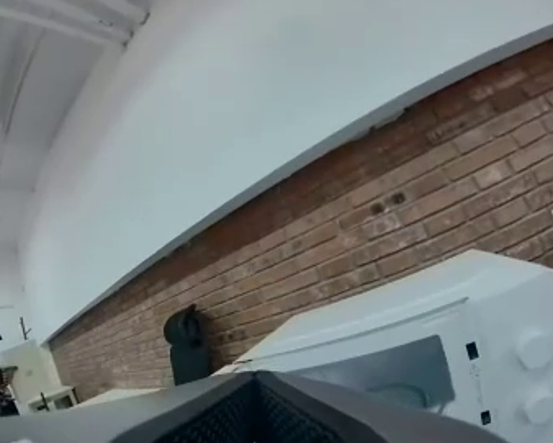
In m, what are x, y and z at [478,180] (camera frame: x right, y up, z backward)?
(0.578, 0.131, -0.609)

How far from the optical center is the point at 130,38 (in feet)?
4.064

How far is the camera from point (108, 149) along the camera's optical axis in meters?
1.244

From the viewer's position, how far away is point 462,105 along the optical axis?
0.632 meters

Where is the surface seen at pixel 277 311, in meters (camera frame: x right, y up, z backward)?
(0.005, -0.336, -0.881)

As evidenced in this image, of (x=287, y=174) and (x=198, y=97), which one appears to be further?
(x=198, y=97)

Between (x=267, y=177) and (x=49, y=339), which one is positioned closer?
(x=267, y=177)

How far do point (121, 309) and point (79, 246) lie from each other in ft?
1.842

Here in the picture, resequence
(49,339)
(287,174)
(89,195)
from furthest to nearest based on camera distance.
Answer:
1. (49,339)
2. (89,195)
3. (287,174)

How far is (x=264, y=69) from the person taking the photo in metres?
0.788

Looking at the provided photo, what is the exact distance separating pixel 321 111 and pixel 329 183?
0.232 m

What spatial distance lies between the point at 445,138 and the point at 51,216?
2830 millimetres

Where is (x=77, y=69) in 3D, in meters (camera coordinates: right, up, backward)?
(-1.496, 1.237, -1.450)

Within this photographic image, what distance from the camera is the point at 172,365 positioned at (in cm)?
100.6

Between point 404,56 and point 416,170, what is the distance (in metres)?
0.325

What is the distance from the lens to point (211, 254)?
104.0 cm

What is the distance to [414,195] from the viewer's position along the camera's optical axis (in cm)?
69.4

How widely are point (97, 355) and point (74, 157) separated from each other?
66.58 inches

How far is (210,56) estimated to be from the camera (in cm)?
90.6

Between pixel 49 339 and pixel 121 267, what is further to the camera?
pixel 49 339

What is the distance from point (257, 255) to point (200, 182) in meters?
0.353

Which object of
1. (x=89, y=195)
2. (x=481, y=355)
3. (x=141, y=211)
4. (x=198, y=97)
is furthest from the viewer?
(x=89, y=195)

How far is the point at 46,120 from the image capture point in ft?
5.410
